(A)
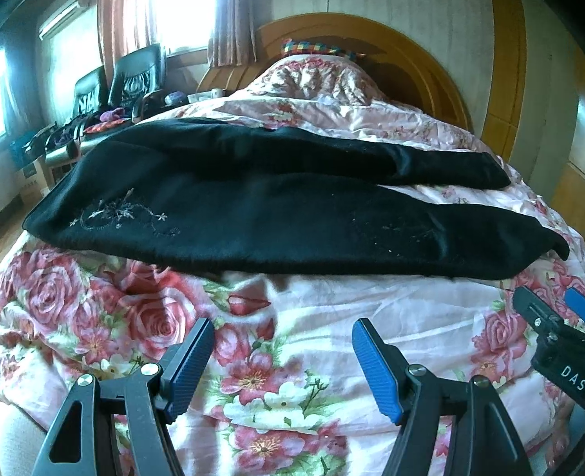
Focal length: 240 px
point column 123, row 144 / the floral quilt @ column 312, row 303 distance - 34 centimeters.
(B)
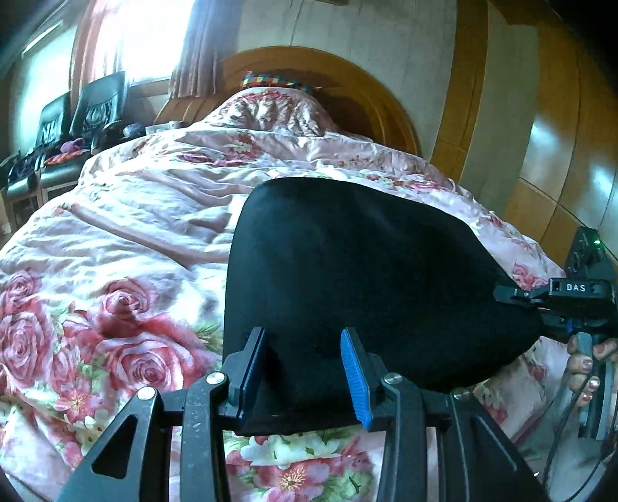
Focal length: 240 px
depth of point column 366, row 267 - 17 centimeters.
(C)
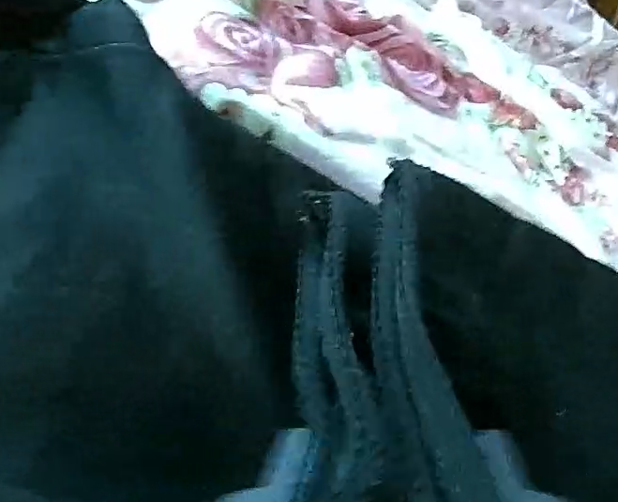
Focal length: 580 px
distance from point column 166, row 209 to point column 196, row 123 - 3 centimeters.
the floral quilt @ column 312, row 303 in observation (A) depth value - 18 centimeters.
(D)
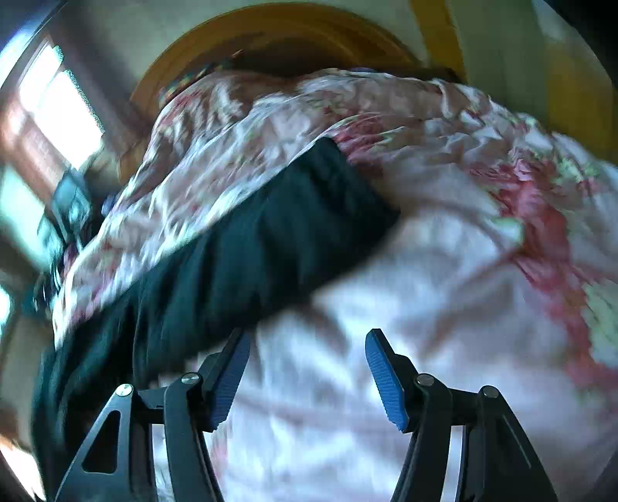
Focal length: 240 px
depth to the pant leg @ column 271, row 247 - 18 centimeters.
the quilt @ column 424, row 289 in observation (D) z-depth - 12 centimeters.
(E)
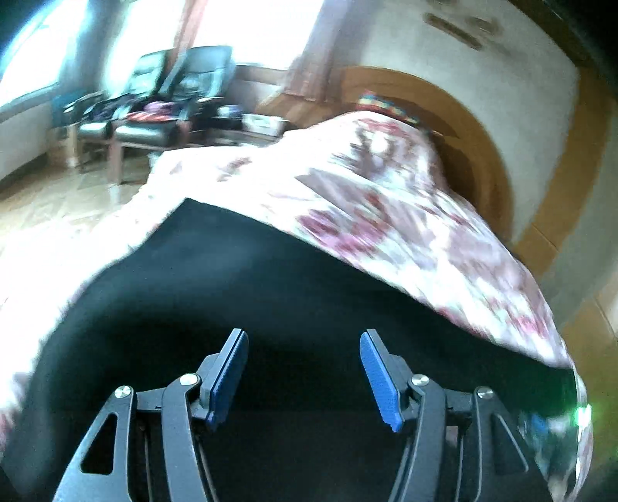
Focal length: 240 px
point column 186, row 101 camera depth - 114 centimeters.
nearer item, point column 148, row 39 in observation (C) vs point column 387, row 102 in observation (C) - Point column 148, row 39 in observation (C).
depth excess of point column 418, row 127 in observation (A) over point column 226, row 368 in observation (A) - 46 centimeters.
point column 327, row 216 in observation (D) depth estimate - 16 centimeters.
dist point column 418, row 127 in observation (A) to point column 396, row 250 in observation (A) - 59 centimeters.
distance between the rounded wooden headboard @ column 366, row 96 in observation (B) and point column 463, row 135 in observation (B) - 89 centimeters.
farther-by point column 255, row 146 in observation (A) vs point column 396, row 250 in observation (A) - 12 centimeters.
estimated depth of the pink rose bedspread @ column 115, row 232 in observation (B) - 21 centimeters.
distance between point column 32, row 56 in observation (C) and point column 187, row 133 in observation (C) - 7 centimeters.
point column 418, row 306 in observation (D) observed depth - 12 centimeters.
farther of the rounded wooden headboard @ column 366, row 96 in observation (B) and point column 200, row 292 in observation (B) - The rounded wooden headboard @ column 366, row 96 in observation (B).
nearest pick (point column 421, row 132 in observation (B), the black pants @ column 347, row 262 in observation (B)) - The black pants @ column 347, row 262 in observation (B).
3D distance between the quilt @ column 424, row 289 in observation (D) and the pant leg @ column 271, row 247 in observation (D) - 11 centimeters.
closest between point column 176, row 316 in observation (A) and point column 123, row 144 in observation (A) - Point column 176, row 316 in observation (A).
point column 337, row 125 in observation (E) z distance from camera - 107 centimeters.
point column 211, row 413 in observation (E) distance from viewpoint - 7 centimeters.
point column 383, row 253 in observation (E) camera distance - 42 centimeters.
